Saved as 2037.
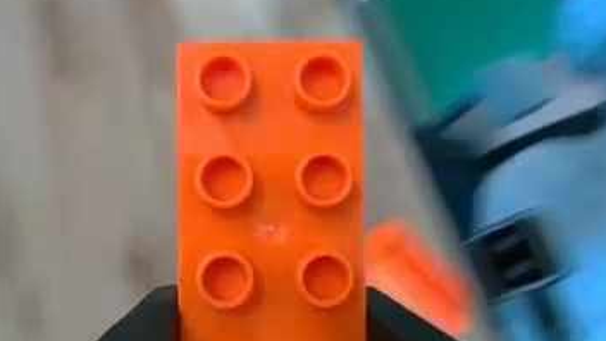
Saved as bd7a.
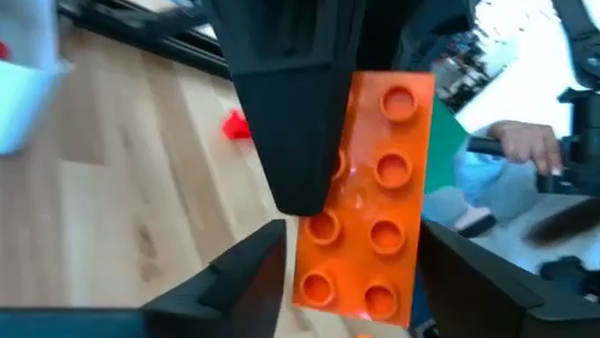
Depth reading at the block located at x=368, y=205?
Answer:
Approx. 9.3cm.
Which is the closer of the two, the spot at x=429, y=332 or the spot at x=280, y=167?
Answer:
The spot at x=280, y=167.
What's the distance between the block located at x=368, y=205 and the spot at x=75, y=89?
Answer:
Approx. 34.3cm.
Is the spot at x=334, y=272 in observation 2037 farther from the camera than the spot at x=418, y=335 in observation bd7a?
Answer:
No.
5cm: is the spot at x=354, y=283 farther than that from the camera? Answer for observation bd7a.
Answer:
Yes.
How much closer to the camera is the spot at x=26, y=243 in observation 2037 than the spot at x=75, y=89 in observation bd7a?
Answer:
16.4cm.
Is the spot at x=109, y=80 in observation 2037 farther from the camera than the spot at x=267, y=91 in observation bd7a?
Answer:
Yes.
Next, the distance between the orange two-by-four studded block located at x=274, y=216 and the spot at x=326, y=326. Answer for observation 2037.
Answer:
Approx. 1.9cm.
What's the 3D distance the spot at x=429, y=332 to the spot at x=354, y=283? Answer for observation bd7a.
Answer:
Approx. 34.3cm.
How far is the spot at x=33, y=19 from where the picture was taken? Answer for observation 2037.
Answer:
Approx. 23.1cm.
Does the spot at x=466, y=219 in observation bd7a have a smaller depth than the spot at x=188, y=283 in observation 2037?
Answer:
No.
